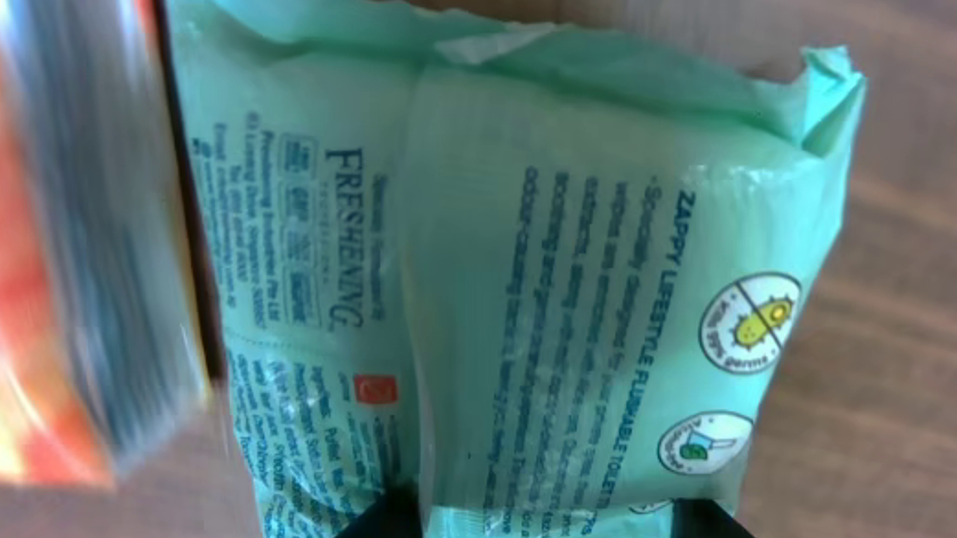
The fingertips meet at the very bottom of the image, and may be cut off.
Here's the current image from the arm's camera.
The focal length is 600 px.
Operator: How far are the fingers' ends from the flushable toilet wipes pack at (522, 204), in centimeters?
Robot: 5.3 cm from the fingertips.
